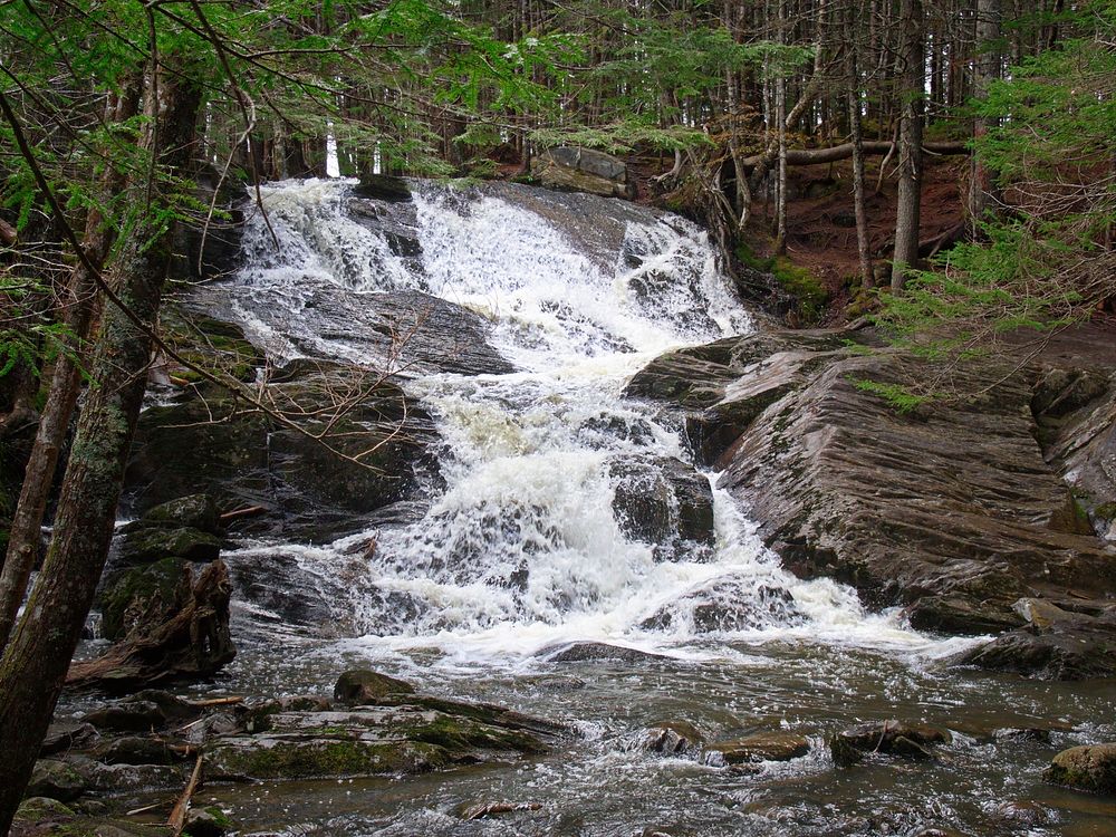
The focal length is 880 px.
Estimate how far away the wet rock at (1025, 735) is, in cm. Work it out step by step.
Edge pixels: (993, 734), (1050, 735)
Physical size ≈ 38.3 cm
Size in the image = √((1050 - 993)² + (735 - 734)²) = 57 px
Depth = focal length × physical size / size in the image = 880 × 38.3 / 57 = 591.3 cm
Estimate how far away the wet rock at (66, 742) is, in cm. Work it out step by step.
Edge pixels: (42, 744), (99, 733)
Physical size ≈ 36.6 cm
Size in the image = √((99 - 42)² + (744 - 733)²) = 58 px
Depth = focal length × physical size / size in the image = 880 × 36.6 / 58 = 555.3 cm
